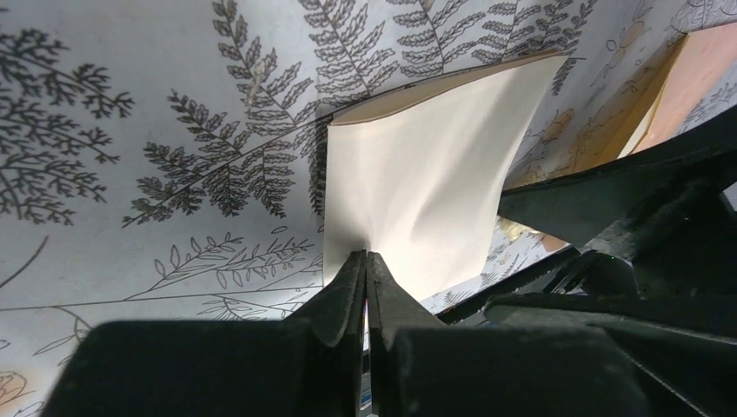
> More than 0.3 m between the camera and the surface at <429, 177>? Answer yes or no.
No.
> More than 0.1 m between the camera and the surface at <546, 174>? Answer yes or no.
Yes.
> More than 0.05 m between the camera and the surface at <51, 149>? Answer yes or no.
Yes.
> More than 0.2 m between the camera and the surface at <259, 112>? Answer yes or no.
No.
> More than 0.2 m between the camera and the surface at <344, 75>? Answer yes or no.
No.
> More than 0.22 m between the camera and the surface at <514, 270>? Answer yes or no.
Yes.
